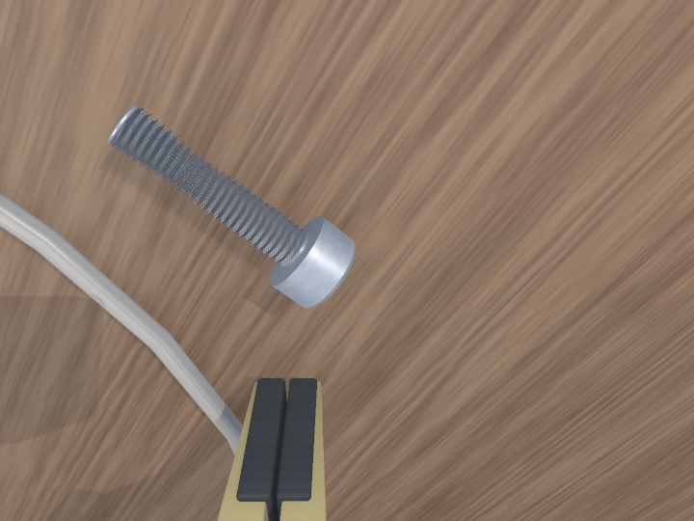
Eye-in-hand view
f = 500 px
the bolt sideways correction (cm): 0.4 right
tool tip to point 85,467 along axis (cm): 0.6
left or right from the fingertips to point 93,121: left
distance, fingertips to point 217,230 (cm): 4.4
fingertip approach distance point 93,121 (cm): 0.8
